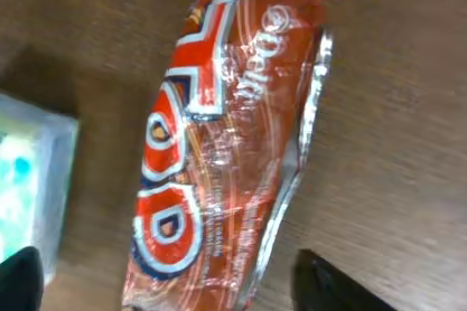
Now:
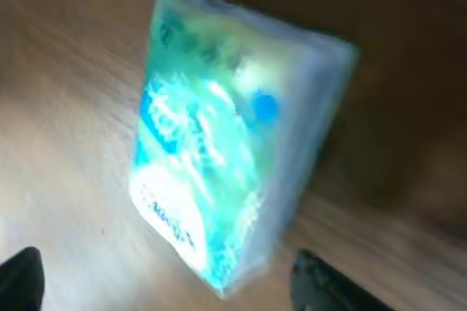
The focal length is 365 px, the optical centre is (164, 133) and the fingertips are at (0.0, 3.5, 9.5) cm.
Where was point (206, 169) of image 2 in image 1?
out of view
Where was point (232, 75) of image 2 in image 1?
out of view
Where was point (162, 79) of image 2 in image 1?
out of view
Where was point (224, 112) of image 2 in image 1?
out of view
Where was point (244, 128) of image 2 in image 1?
[12, 183]
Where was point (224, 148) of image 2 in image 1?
[2, 199]
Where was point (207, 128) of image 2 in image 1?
out of view
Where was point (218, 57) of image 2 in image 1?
out of view
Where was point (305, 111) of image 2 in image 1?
[51, 166]
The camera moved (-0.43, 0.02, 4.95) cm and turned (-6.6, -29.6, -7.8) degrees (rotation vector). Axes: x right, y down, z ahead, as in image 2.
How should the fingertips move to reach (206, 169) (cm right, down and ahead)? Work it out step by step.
Same point in image 1: out of view, so can't triangulate
Depth: about 9.5 cm
Right of the camera = (x - centre x) * depth / focal length = (206 - 164) * 9.5 / 365 = 1.1 cm
Down from the camera = (y - centre y) * depth / focal length = (169 - 133) * 9.5 / 365 = 0.9 cm
Offset = (right, down, depth) - fingertips = (1.1, 0.9, 9.5) - (0.0, 3.5, 9.5) = (1.1, -2.6, 0.0) cm
Between the fingers? no
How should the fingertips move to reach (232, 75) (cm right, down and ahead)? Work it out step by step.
Same point in image 1: out of view, so can't triangulate
Depth: about 8.3 cm
Right of the camera = (x - centre x) * depth / focal length = (232 - 164) * 8.3 / 365 = 1.5 cm
Down from the camera = (y - centre y) * depth / focal length = (75 - 133) * 8.3 / 365 = -1.3 cm
Offset = (right, down, depth) - fingertips = (1.5, -1.3, 8.3) - (0.0, 3.5, 9.5) = (1.5, -4.8, -1.2) cm
Between the fingers? no
